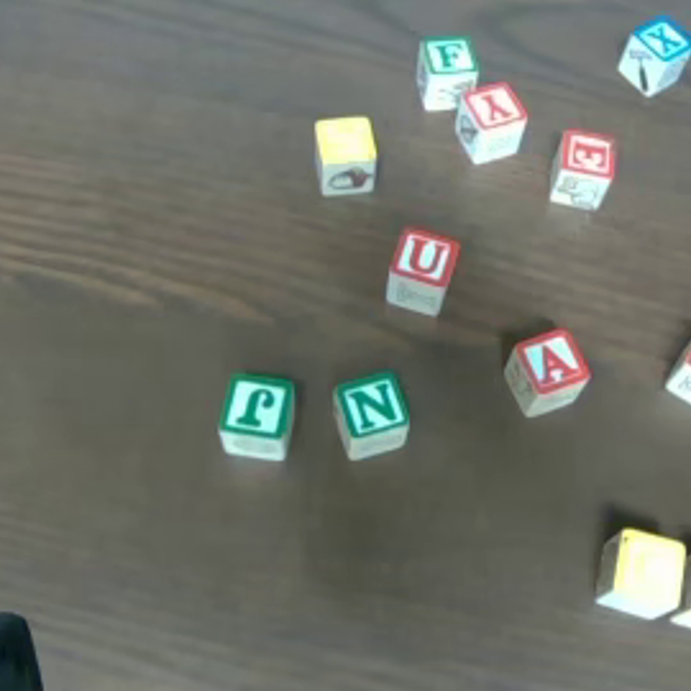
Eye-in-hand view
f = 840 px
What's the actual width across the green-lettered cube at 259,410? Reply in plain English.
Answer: For the green-lettered cube at 259,410, the width is 3.2 cm.
